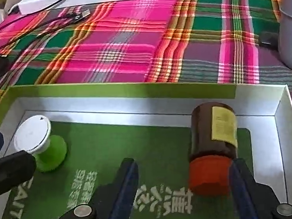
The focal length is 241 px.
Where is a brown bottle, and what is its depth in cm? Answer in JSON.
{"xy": [214, 145], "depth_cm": 13.5}
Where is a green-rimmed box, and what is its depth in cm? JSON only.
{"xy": [290, 123], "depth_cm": 14.8}
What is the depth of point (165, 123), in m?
0.19
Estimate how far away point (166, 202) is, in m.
0.15
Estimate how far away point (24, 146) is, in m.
0.14
